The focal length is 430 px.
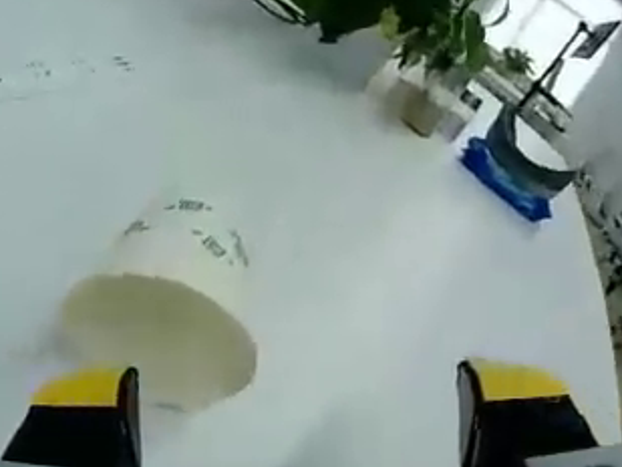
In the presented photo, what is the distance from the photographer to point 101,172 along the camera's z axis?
232 millimetres

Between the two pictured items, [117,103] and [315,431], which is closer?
[315,431]

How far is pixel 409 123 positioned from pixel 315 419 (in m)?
0.499

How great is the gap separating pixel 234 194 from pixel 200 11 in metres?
0.383

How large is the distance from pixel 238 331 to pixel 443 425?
166 mm

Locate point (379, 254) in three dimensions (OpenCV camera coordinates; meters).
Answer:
(0.053, 0.017, 0.329)

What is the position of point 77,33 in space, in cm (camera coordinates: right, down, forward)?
(-22.0, -18.1, 32.2)

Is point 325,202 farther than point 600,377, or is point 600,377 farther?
point 600,377

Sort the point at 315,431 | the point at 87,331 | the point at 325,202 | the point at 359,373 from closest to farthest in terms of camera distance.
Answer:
the point at 87,331 < the point at 315,431 < the point at 359,373 < the point at 325,202

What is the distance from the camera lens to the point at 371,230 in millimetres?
347

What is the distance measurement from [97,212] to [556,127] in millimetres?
3485

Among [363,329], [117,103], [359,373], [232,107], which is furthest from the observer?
[232,107]

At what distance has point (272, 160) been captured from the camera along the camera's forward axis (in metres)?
0.344

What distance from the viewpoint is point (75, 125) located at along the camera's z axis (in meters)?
0.246

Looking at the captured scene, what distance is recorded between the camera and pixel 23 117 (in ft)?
0.723

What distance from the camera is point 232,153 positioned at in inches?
12.66

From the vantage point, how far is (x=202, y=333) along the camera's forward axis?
0.139m

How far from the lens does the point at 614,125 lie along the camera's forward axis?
426.5 centimetres

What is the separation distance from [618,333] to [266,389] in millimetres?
3743

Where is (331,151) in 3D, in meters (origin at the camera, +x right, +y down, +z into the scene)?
(0.020, -0.080, 0.412)

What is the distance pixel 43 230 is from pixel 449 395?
258 millimetres

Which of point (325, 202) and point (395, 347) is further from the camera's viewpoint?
point (325, 202)

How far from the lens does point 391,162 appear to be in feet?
1.555
